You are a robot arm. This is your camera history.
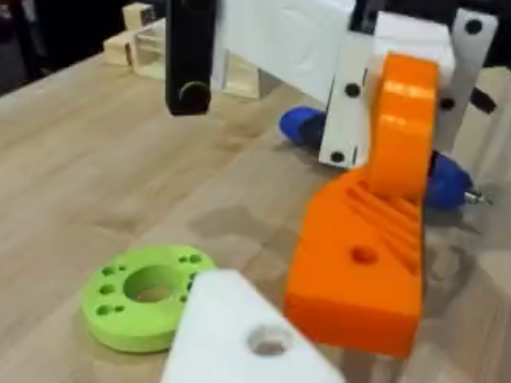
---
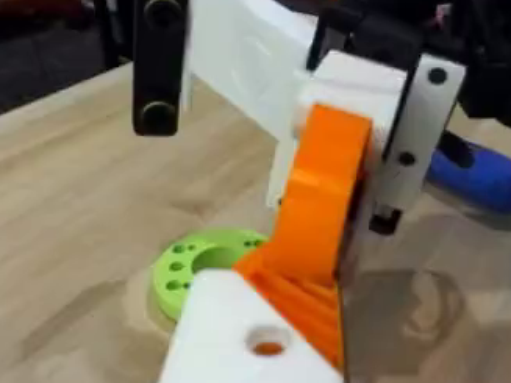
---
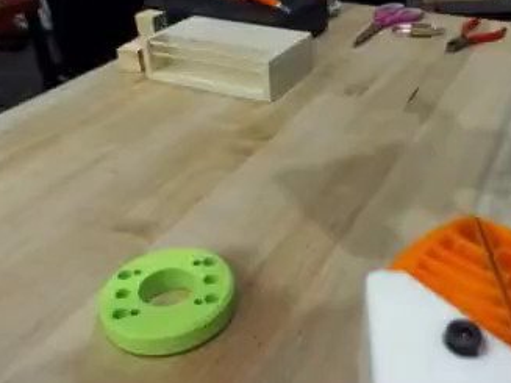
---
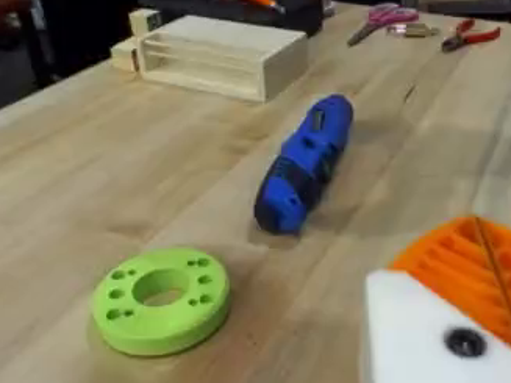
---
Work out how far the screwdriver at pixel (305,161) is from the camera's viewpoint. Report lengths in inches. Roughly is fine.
19
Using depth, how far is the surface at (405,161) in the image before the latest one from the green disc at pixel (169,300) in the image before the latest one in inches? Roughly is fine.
10
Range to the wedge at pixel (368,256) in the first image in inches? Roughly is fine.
6
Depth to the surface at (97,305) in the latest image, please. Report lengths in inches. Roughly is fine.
15
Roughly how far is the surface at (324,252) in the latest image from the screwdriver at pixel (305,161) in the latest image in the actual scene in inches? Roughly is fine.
3
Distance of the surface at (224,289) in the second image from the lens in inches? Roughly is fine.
5
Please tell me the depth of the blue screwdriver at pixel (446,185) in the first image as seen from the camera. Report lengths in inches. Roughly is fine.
17
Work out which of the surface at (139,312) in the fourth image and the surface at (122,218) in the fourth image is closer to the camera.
surface at (139,312) in the fourth image
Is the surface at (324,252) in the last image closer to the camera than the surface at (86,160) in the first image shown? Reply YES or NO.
YES
